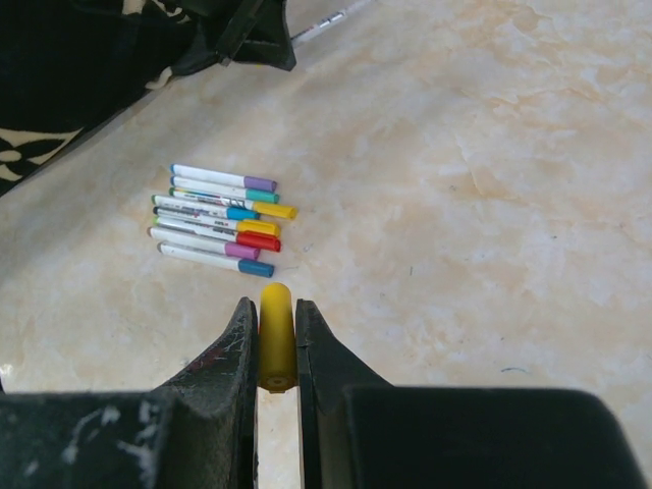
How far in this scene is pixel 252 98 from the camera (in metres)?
0.483

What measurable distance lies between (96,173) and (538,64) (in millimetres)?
474

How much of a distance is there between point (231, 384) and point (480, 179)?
0.347m

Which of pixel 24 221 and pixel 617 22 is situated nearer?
pixel 617 22

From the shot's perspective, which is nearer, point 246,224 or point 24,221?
point 246,224

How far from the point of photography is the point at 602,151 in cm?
36.9

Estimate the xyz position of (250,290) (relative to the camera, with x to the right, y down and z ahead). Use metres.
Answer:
(-0.067, 0.041, 0.385)

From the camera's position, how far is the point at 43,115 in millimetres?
452

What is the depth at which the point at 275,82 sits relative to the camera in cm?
48.5

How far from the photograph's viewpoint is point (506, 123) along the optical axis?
15.71 inches

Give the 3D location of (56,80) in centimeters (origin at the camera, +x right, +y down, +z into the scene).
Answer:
(-28.0, -17.0, 43.8)

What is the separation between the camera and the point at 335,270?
0.376 m

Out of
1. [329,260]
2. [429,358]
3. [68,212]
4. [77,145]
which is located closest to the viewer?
[429,358]

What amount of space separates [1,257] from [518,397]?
0.578 m

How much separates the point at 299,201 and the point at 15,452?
38.7 centimetres

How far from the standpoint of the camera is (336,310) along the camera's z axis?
0.362 metres

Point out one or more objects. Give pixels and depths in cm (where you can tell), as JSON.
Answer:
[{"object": "yellow cap", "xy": [276, 341]}, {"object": "pens", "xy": [218, 222], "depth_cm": 41.3}]

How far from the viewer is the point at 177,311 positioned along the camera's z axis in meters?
0.393
